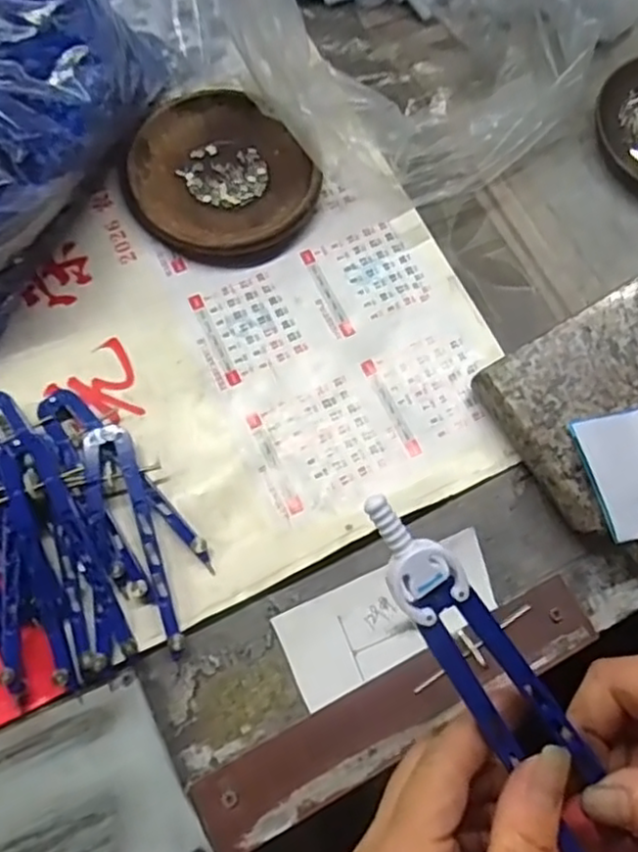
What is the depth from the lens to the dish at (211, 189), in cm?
42.5
